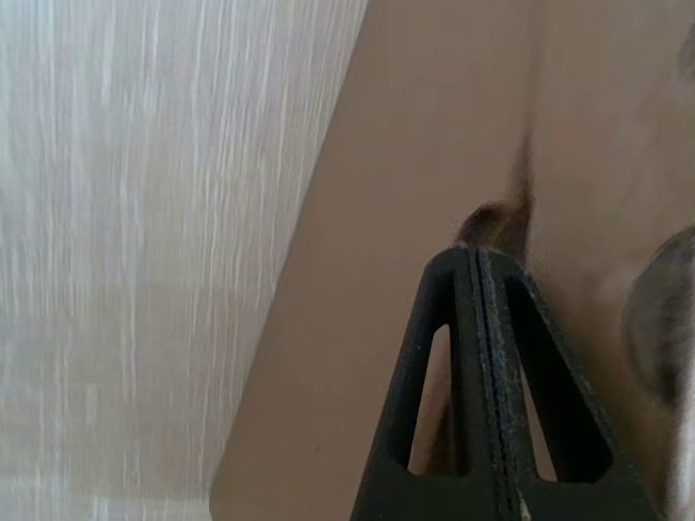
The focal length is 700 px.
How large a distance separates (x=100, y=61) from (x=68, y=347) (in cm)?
8.4

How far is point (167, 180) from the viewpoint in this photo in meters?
0.21

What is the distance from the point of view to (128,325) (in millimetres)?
219

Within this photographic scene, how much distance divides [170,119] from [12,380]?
0.09 meters

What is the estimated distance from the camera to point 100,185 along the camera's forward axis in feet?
0.67

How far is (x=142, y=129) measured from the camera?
8.05 inches

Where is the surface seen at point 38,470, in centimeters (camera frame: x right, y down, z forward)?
(-9.6, 6.6, 22.2)

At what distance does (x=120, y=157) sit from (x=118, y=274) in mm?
35

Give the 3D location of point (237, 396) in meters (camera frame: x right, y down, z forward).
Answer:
(-0.038, 0.048, 0.243)

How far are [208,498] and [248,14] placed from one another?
16.6 cm

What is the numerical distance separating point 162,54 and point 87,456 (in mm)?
128

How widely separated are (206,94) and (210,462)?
0.13m

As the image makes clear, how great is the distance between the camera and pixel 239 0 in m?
0.20

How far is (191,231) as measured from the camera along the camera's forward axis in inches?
8.60

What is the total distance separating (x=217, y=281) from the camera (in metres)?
0.23

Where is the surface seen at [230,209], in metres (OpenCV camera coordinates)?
(-0.036, -0.016, 0.221)

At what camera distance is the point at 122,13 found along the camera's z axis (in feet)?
0.63

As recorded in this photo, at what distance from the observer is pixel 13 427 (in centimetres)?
21.5
